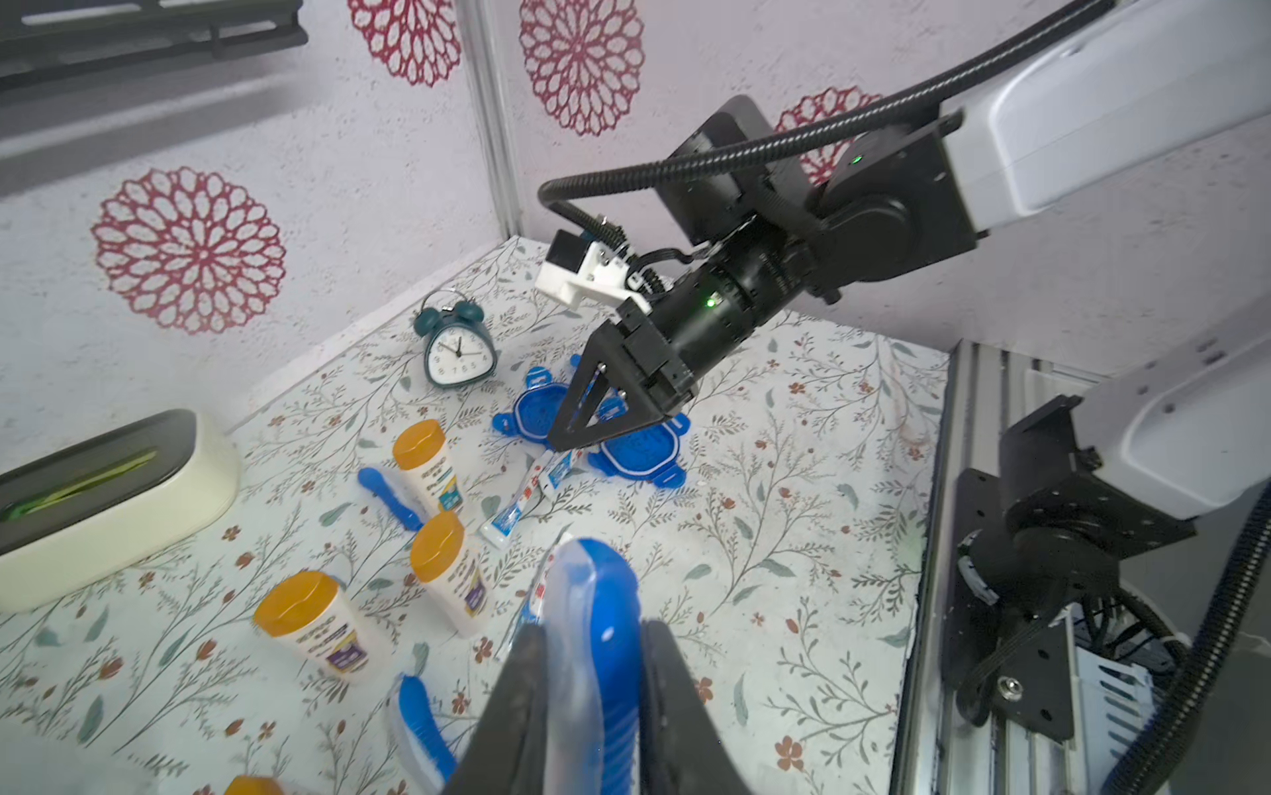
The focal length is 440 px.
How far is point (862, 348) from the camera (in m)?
0.567
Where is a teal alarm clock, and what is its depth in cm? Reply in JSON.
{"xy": [461, 357], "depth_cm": 53.0}
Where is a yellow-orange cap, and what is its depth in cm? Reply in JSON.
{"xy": [439, 539], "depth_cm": 29.4}
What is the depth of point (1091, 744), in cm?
28.8
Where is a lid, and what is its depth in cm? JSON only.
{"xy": [298, 600], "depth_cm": 27.3}
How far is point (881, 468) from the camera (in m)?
0.443
